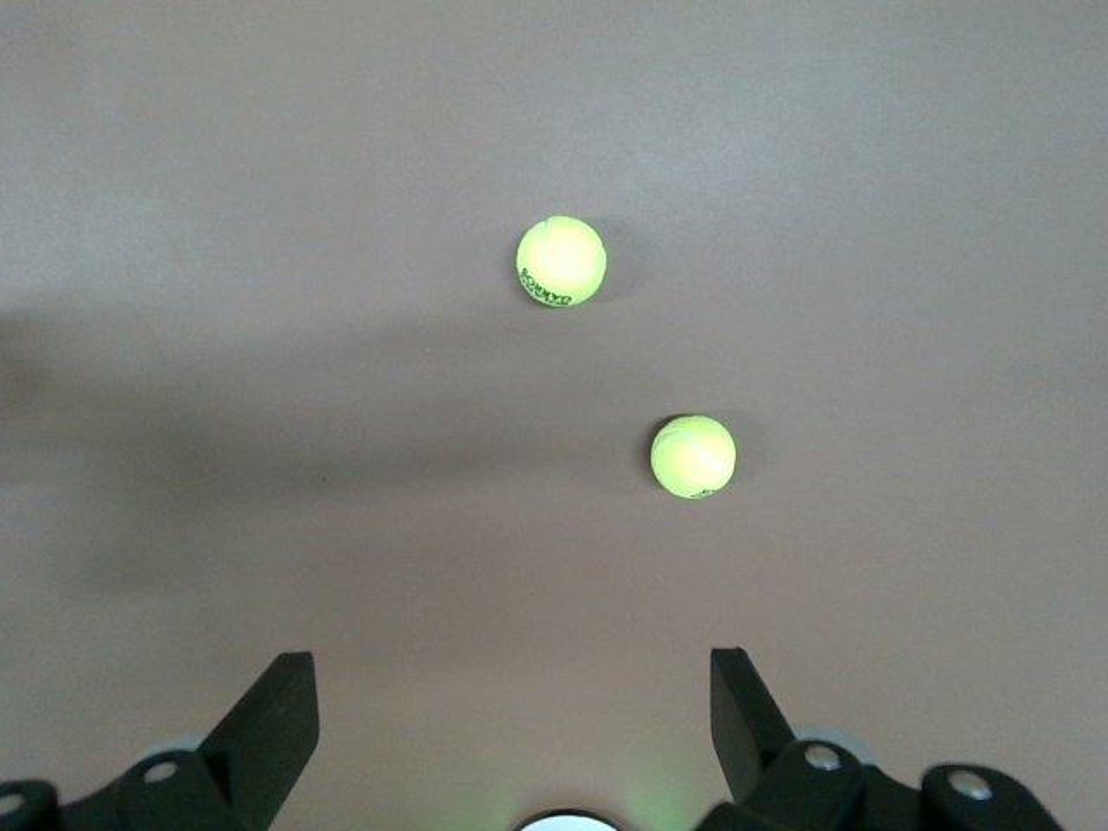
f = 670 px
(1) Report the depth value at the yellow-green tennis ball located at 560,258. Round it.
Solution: ~49 centimetres
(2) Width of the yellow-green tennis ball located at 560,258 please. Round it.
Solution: ~7 centimetres
